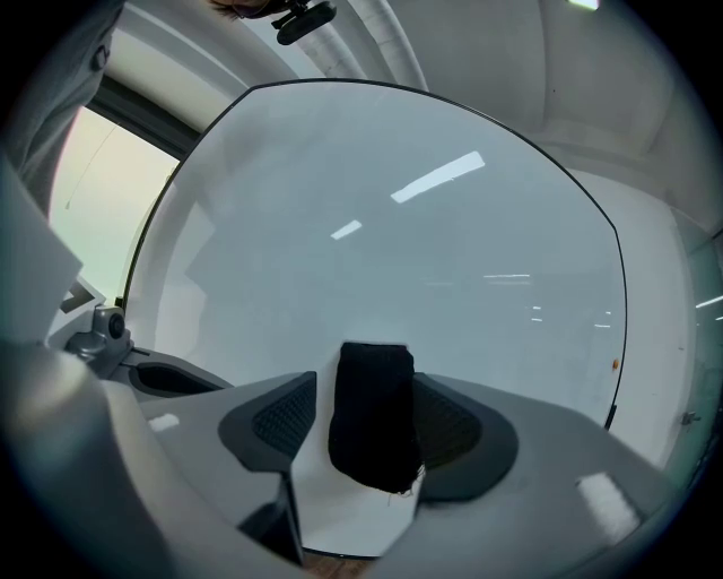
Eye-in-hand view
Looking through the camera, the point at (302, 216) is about 171 millimeters away.
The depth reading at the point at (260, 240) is 165 millimeters.
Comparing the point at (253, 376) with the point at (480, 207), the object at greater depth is the point at (480, 207).
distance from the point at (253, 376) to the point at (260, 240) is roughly 144 millimeters
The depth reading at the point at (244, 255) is 163 millimeters.
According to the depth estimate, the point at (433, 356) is 155 millimeters from the camera.
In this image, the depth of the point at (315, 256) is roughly 165 millimeters.
